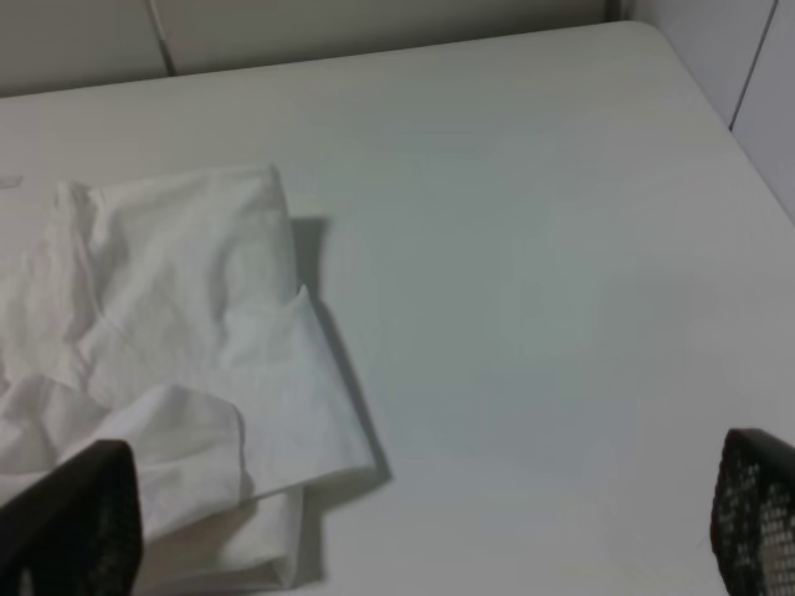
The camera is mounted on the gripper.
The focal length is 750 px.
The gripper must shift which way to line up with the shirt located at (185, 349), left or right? left
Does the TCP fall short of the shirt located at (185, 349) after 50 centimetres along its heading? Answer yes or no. No.
